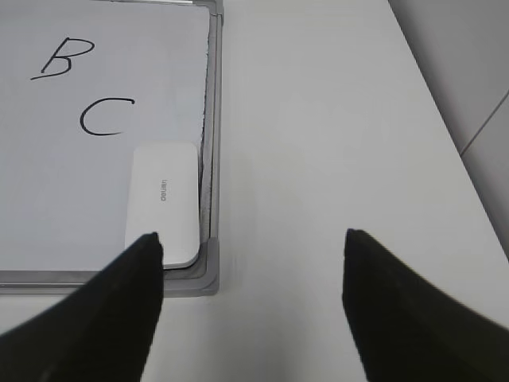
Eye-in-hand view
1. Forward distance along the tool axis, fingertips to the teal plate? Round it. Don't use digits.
no teal plate visible
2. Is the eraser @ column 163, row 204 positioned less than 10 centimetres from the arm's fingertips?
no
